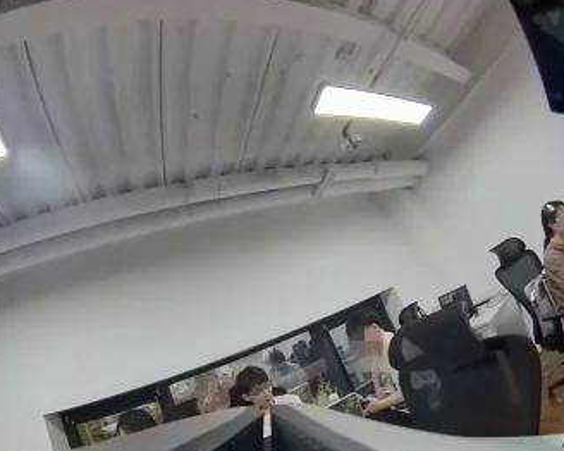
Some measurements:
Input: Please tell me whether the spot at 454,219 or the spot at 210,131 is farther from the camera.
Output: the spot at 454,219
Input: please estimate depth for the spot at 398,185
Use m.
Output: approx. 3.15 m
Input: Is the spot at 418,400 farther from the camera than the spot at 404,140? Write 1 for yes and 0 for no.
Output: 0
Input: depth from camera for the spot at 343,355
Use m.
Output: approx. 2.43 m
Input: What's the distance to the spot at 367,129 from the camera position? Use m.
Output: approx. 2.96 m
